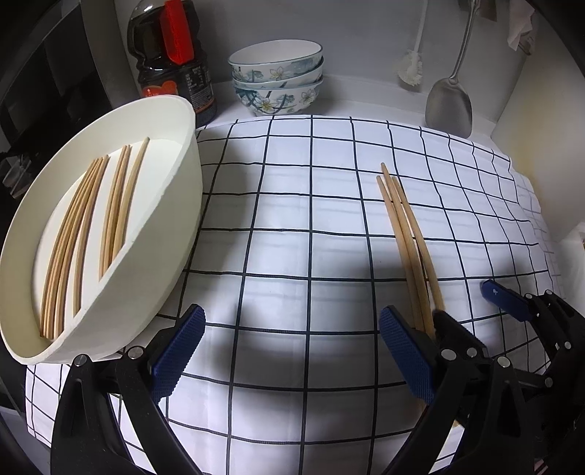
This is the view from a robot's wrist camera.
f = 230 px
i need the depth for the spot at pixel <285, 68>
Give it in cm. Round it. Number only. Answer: 18
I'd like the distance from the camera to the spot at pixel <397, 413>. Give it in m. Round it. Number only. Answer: 0.11
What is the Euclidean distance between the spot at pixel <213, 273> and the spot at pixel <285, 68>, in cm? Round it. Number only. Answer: 21
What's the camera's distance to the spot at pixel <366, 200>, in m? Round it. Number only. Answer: 0.20
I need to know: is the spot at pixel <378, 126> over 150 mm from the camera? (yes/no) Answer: yes
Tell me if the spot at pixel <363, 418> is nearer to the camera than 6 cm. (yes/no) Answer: no
